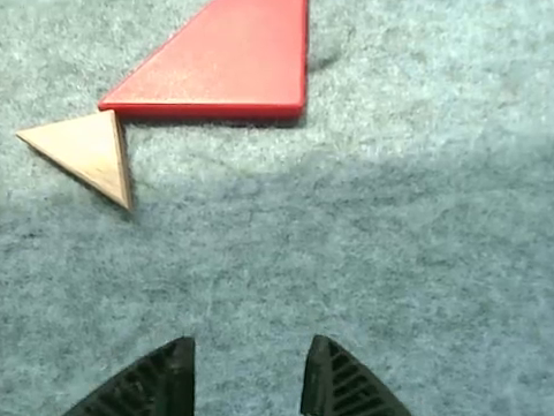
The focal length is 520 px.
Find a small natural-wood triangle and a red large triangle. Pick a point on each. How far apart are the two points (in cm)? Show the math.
Small natural-wood triangle: pixel (92, 151), depth: about 16.9 cm
Red large triangle: pixel (229, 59), depth: about 17.2 cm
Gap across the image: about 5.4 cm
Depth gap = 17.2 - 16.9 = 0.3 cm
Distance = sqrt(gap across the image^2 + depth gap^2) = sqrt(5.4^2 + 0.3^2) = 5.4 cm
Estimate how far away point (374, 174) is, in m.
0.172
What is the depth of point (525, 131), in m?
0.171
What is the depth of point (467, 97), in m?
0.174
